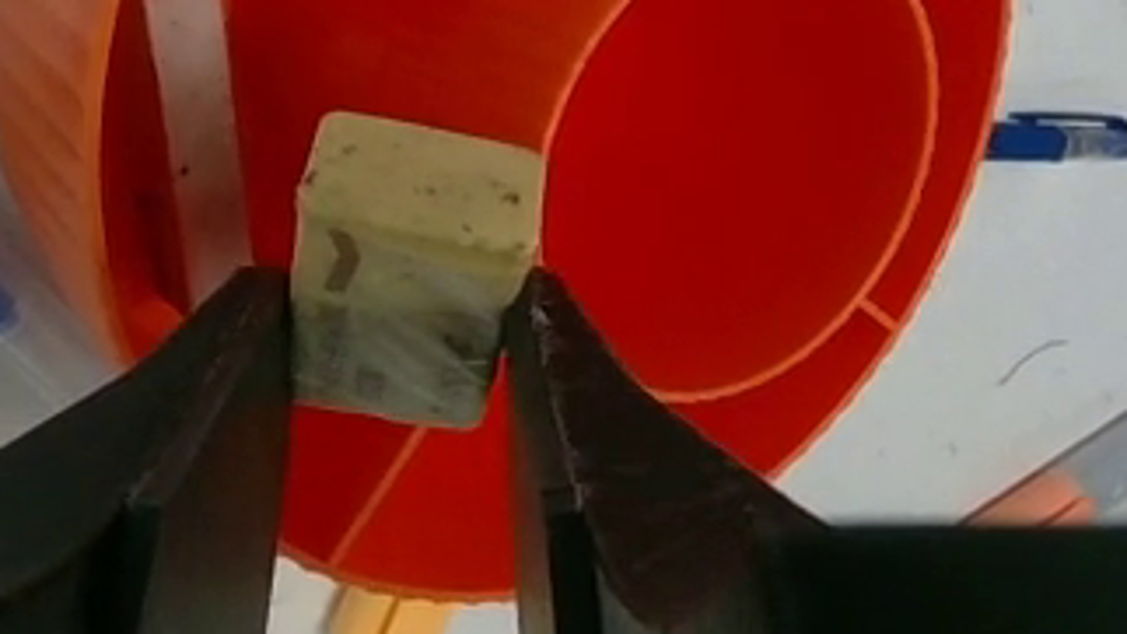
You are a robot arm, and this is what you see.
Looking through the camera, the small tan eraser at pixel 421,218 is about 5.0 inches away.
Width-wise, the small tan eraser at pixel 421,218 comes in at 0.8 inches.
